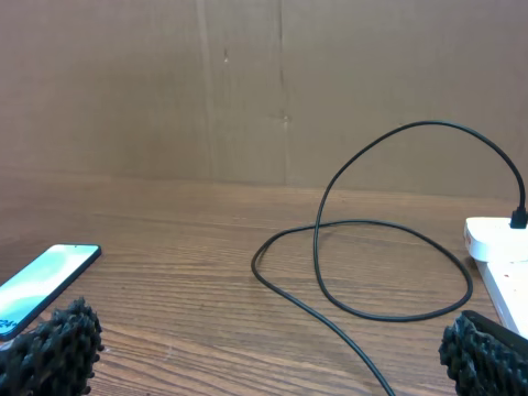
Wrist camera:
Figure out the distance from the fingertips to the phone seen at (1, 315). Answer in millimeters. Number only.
407
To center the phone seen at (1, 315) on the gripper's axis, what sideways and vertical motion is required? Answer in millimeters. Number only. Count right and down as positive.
(-291, 194)
